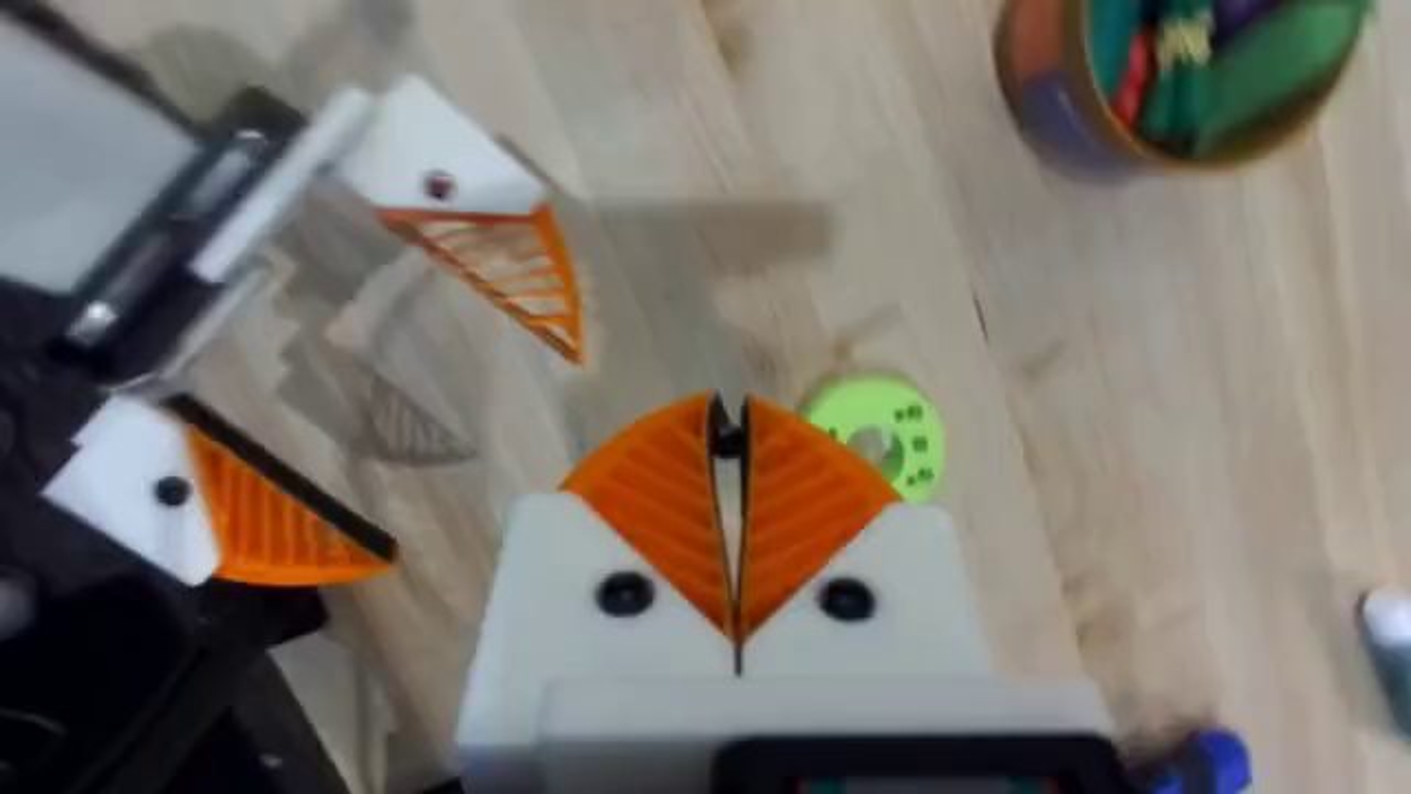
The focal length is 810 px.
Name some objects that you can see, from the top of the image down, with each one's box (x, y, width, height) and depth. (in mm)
- round container: [994, 0, 346, 179]; 389 mm
- green marker: [1138, 0, 77, 150]; 381 mm
- green marker: [1193, 0, 176, 154]; 366 mm
- lime green disc: [800, 375, 146, 128]; 456 mm

